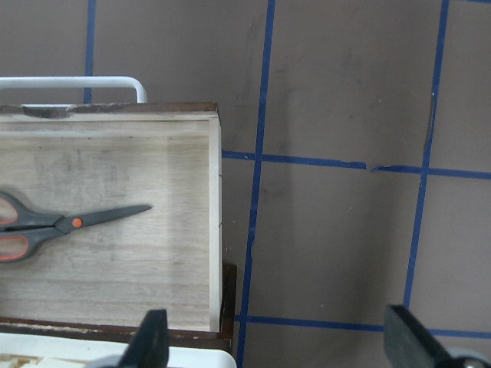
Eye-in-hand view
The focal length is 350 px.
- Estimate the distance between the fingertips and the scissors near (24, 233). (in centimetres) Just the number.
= 32.4
